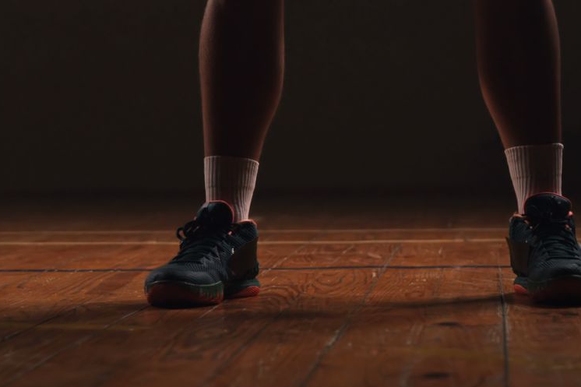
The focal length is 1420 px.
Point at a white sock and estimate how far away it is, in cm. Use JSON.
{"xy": [534, 170], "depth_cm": 186.8}
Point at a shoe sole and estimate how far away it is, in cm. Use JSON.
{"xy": [198, 293], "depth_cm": 175.1}
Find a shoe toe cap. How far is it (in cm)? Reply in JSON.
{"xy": [178, 276], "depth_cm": 174.1}
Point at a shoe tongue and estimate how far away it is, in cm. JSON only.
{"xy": [547, 208], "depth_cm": 184.7}
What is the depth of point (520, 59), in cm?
188.5
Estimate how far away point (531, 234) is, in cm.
183.5
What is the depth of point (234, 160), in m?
1.89
